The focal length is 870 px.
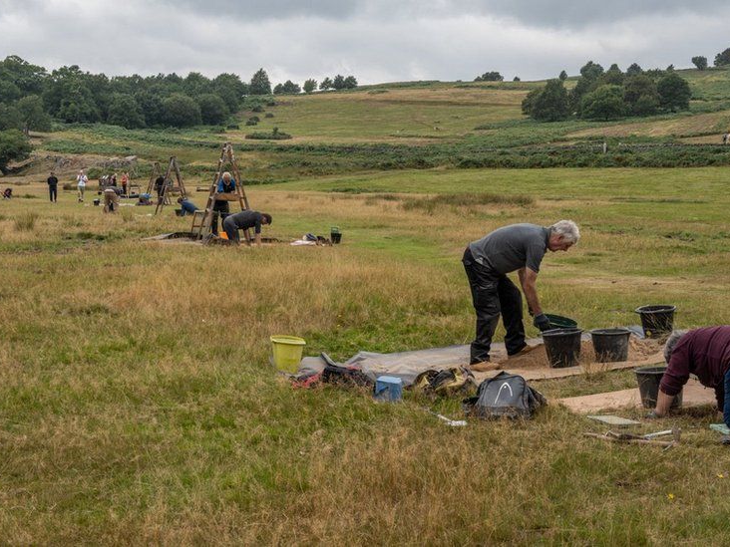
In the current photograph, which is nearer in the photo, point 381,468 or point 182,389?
point 381,468

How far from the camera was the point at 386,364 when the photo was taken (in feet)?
32.1

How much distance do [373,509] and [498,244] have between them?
16.4 feet

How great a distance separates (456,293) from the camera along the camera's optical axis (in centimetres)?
1386

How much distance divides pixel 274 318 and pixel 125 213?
21216 mm

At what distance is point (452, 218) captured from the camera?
30.7 metres

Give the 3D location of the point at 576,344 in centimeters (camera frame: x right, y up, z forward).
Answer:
(230, -77, 951)

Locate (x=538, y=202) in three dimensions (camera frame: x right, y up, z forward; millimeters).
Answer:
(7463, 3057, 37682)

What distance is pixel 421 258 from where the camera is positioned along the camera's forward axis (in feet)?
67.7

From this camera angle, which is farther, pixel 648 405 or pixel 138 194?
pixel 138 194

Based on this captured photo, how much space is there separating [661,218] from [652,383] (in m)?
23.8

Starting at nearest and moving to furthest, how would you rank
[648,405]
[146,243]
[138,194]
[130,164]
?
1. [648,405]
2. [146,243]
3. [138,194]
4. [130,164]

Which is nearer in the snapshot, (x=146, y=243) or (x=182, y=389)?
(x=182, y=389)

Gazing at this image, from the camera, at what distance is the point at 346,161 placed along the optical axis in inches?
3043

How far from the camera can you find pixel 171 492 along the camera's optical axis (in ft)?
18.2

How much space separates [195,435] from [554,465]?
272 centimetres

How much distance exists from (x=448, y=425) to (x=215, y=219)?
16499mm

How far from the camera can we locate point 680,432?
665 centimetres

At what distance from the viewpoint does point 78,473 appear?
598cm

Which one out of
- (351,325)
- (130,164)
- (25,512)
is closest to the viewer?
(25,512)

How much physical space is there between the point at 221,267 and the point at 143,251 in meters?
4.06

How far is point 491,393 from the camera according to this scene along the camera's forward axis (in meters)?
7.29

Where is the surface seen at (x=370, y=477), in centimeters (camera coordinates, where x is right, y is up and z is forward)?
(3, -131, 558)
